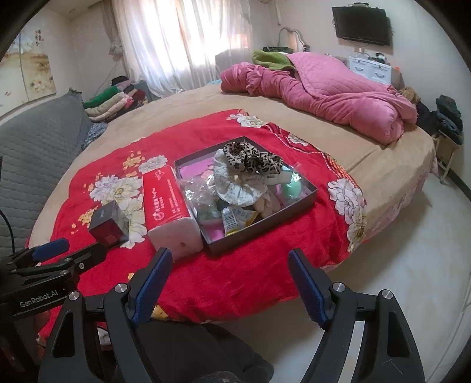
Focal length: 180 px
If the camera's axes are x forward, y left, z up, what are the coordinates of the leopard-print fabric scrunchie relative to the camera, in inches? 10.8, -1.3, 2.5
